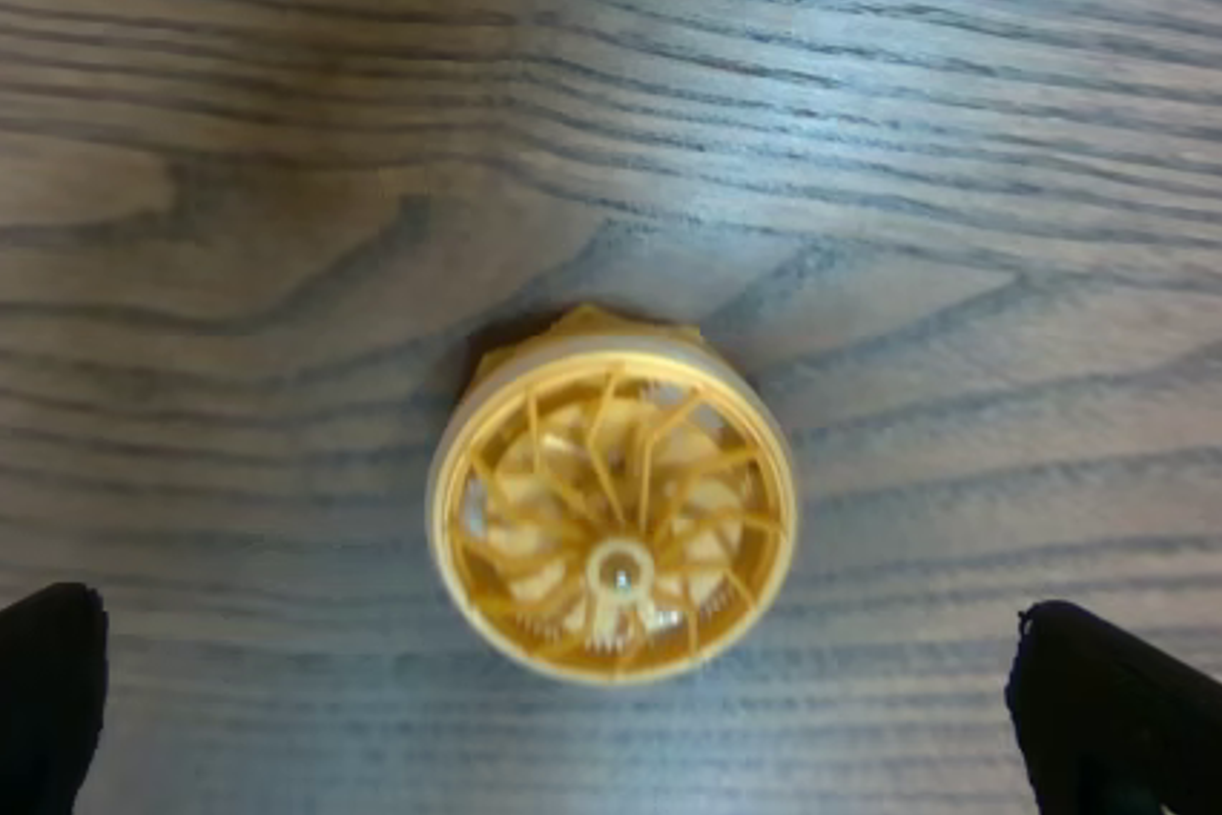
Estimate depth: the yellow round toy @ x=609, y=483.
It's about 12.5 centimeters away.
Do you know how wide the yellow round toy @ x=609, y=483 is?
roughly 5.0 centimeters
